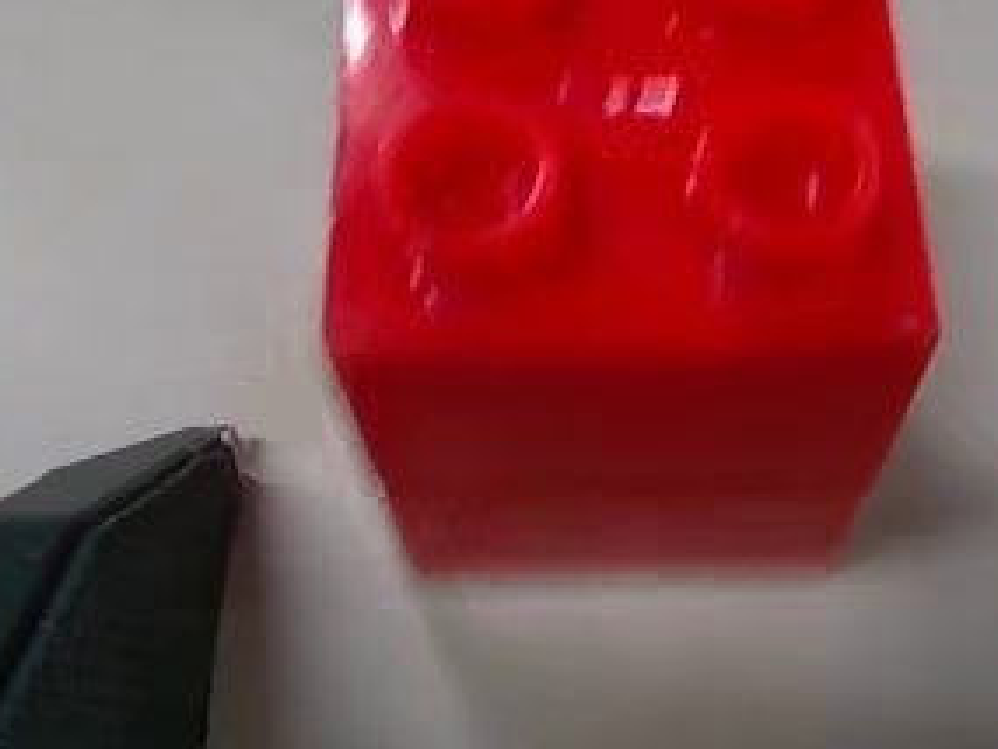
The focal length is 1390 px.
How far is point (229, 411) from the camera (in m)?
0.106
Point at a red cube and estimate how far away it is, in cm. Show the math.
Position in the image: (628, 309)
Opposite edges: (332, 224), (917, 217)
Size in the image = √((917 − 332)² + (224 − 217)²) = 585 px
Actual size ≈ 3.3 cm
Depth = focal length × actual size ÷ size in the image = 1390 × 3.3 ÷ 585 = 7.8 cm
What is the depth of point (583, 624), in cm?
9.9
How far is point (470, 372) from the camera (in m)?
0.075
